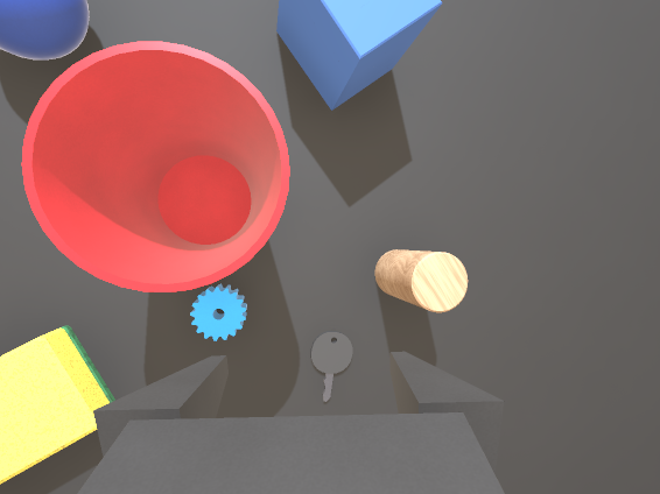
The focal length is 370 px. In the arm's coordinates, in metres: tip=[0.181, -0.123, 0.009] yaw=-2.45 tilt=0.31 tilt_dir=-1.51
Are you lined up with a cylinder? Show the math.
Cylinder: at (422, 279)
Going straight down, the gripper lands at: (289, 314)
Error right in the picture ≈ 0.066 m
Error up in the picture ≈ 0.027 m
Picture right, in the arm's axes = (cos(yaw), sin(yaw)) = (cos(-2.45), sin(-2.45)) = (-0.770, -0.638)
Picture up, in the arm's axes = (-sin(yaw), cos(yaw)) = (0.638, -0.770)
Move = error right · picture right + error up · picture up = 0.066 · (-0.770, -0.638) + 0.027 · (0.638, -0.770) = (-0.034, -0.063) m
Target = tip + move = (0.181, -0.123) + (-0.034, -0.063) = (0.147, -0.186) m
Length of the move = √((-0.034)² + (-0.063)²) = 0.072 m
Lined up (within 0.02 m)? 0.072 ≥ 0.02, so no
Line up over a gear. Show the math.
Gear: at (216, 319)
Going straight down, the gripper lands at: (289, 314)
Error right in the picture ≈ -0.044 m
Error up in the picture ≈ 0.003 m
Picture right, in the arm's axes = (cos(yaw), sin(yaw)) = (cos(-2.45), sin(-2.45)) = (-0.770, -0.638)
Picture up, in the arm's axes = (-sin(yaw), cos(yaw)) = (0.638, -0.770)
Move = error right · picture right + error up · picture up = -0.044 · (-0.770, -0.638) + 0.003 · (0.638, -0.770) = (0.036, 0.026) m
Target = tip + move = (0.181, -0.123) + (0.036, 0.026) = (0.217, -0.097) m
Length of the move = √(0.036² + 0.026²) = 0.044 m
Lined up to begin with (within 0.02 m)? 0.044 ≥ 0.02, so no
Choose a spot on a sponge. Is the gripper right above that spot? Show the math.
Sponge: at (25, 409)
Going straight down, the gripper lands at: (289, 314)
Error right in the picture ≈ -0.139 m
Error up in the picture ≈ -0.034 m
Picture right, in the arm's axes = (cos(yaw), sin(yaw)) = (cos(-2.45), sin(-2.45)) = (-0.770, -0.638)
Picture up, in the arm's axes = (-sin(yaw), cos(yaw)) = (0.638, -0.770)
Move = error right · picture right + error up · picture up = -0.139 · (-0.770, -0.638) + (-0.034) · (0.638, -0.770) = (0.085, 0.115) m
Target = tip + move = (0.181, -0.123) + (0.085, 0.115) = (0.266, -0.008) m
Length of the move = √(0.085² + 0.115²) = 0.143 m
Lined up (within 0.02 m)? 0.143 ≥ 0.02, so no
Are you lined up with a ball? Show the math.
Ball: at (25, 8)
Going straight down, the gripper lands at: (289, 314)
Error right in the picture ≈ -0.122 m
Error up in the picture ≈ 0.160 m
Picture right, in the arm's axes = (cos(yaw), sin(yaw)) = (cos(-2.45), sin(-2.45)) = (-0.770, -0.638)
Picture up, in the arm's axes = (-sin(yaw), cos(yaw)) = (0.638, -0.770)
Move = error right · picture right + error up · picture up = -0.122 · (-0.770, -0.638) + 0.160 · (0.638, -0.770) = (0.196, -0.045) m
Target = tip + move = (0.181, -0.123) + (0.196, -0.045) = (0.377, -0.168) m
Length of the move = √(0.196² + (-0.045)²) = 0.201 m
Lined up (within 0.02 m)? 0.201 ≥ 0.02, so no
